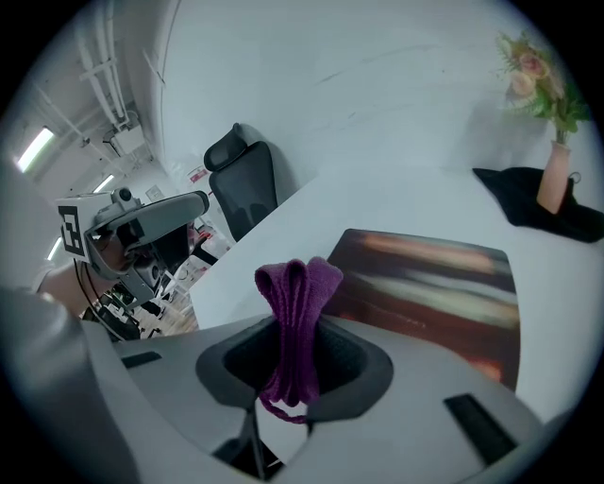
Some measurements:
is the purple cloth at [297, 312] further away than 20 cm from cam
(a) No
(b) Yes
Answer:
(a)
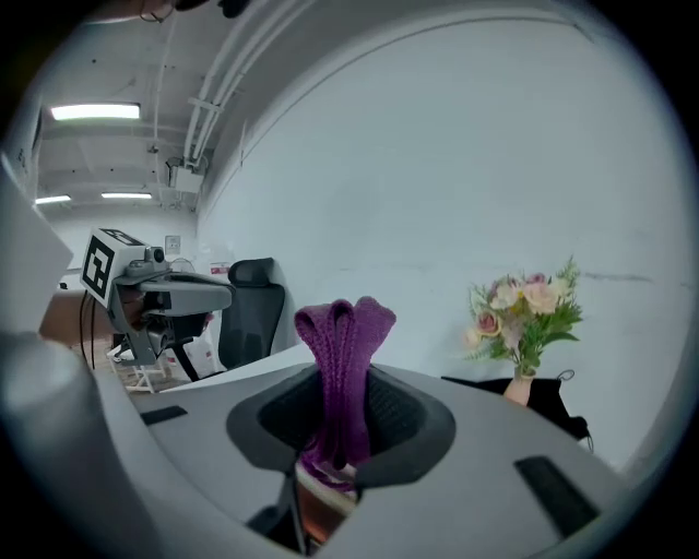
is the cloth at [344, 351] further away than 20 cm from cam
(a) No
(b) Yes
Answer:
(a)
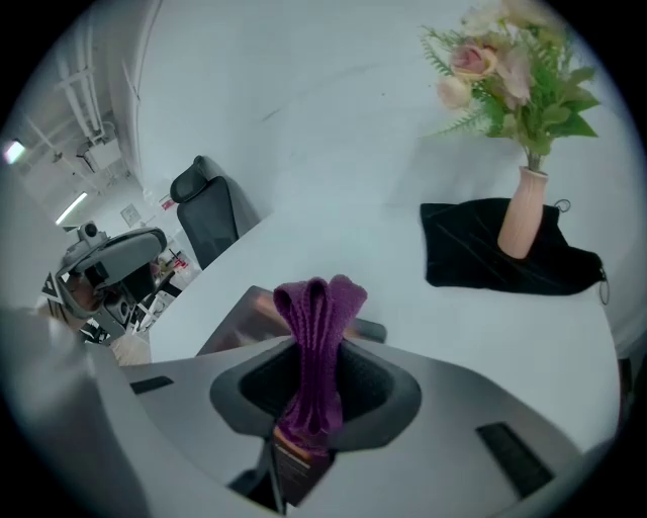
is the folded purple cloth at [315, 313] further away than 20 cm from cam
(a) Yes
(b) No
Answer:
(b)
